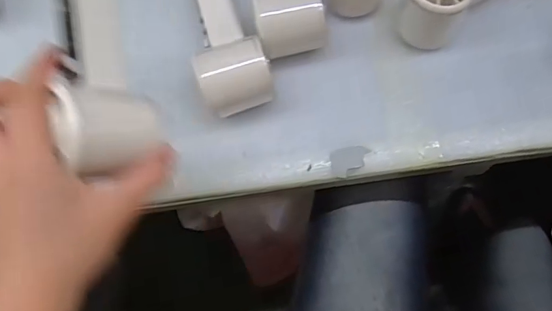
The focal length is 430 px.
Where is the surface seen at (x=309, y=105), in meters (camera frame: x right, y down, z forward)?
(0.032, -0.046, 0.396)

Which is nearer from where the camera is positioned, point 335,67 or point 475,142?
point 475,142

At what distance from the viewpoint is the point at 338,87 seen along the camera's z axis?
0.40 m

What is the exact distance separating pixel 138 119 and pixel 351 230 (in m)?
0.23

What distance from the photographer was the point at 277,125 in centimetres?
39.4

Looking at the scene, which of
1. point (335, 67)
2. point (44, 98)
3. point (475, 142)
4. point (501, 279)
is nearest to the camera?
point (44, 98)

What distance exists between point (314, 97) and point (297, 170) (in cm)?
7.3

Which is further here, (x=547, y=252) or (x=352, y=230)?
(x=547, y=252)

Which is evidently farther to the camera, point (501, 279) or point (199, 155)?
point (501, 279)

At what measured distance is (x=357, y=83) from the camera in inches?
15.35

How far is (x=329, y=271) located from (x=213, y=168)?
0.15m

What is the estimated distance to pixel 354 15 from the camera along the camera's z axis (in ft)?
1.34

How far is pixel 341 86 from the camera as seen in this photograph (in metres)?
0.39

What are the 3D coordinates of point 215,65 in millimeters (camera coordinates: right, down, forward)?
(-46, -72, 351)

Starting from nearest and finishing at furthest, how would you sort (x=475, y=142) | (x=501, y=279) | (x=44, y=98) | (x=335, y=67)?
1. (x=44, y=98)
2. (x=475, y=142)
3. (x=335, y=67)
4. (x=501, y=279)

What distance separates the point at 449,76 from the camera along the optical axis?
1.261 feet

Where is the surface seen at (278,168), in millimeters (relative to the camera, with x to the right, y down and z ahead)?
(4, 11, 374)

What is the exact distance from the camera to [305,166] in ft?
1.22

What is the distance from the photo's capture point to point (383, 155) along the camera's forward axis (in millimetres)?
363

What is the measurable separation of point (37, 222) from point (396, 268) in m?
0.30

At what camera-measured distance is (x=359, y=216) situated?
0.42m

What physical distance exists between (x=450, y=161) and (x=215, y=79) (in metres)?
0.21

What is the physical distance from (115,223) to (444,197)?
95.8 cm
